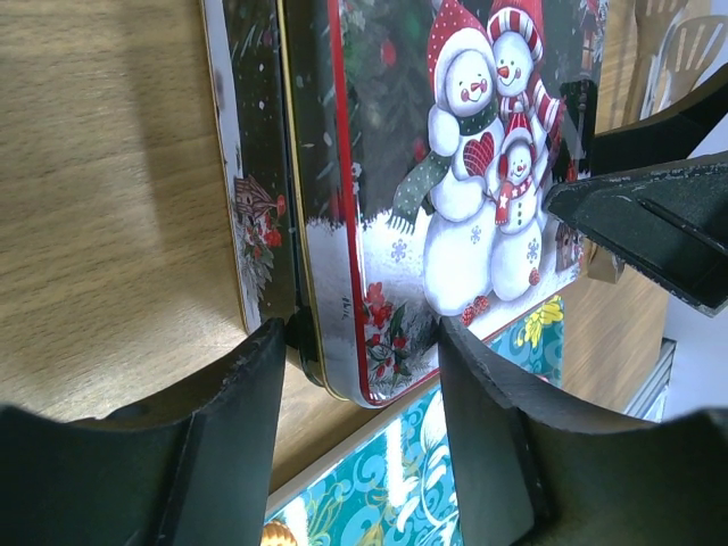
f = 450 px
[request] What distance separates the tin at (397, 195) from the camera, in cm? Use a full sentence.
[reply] The distance from the camera to the tin at (397, 195) is 12.8 cm.
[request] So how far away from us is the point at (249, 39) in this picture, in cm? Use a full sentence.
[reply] The point at (249, 39) lies at roughly 11.9 cm from the camera.
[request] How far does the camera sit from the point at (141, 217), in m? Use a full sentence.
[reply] Looking through the camera, the point at (141, 217) is about 0.145 m away.
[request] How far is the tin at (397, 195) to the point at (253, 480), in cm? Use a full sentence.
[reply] The distance separating the tin at (397, 195) and the point at (253, 480) is roughly 8.3 cm.
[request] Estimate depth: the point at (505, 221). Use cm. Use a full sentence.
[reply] The point at (505, 221) lies at roughly 17.3 cm from the camera.
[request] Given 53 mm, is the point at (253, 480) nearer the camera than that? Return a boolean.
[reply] False
